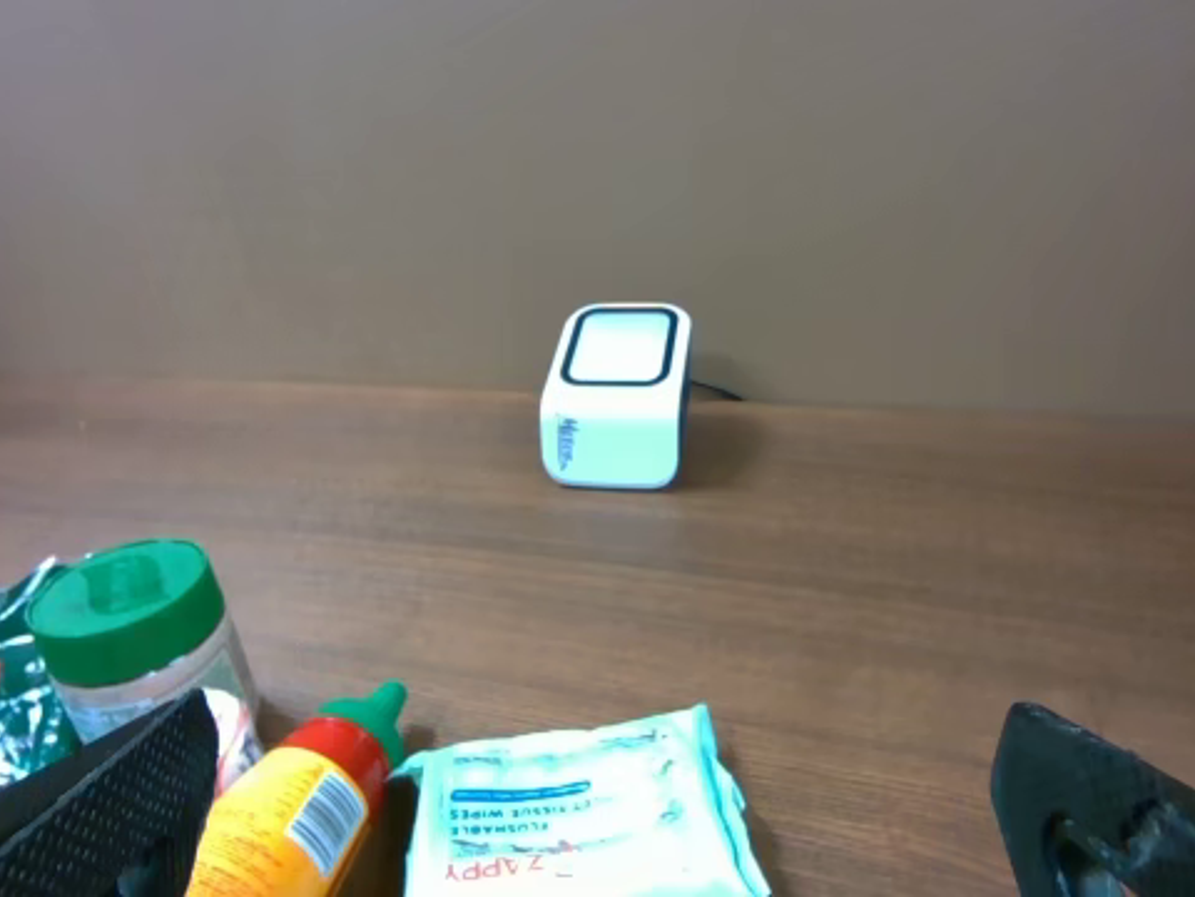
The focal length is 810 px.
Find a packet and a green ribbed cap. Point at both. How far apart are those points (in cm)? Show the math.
Packet: at (593, 811), depth ≈ 27.4 cm
Green ribbed cap: at (128, 611), depth ≈ 29.9 cm
Difference in the image plane ≈ 18.5 cm
Depth difference = 29.9 - 27.4 = 2.5 cm
Distance = sqrt(difference in the image plane^2 + depth difference^2) = sqrt(18.5^2 + 2.5^2) = 18.7 cm
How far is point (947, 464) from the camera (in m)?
0.526
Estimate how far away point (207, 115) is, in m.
0.656
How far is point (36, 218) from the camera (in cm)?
75.4
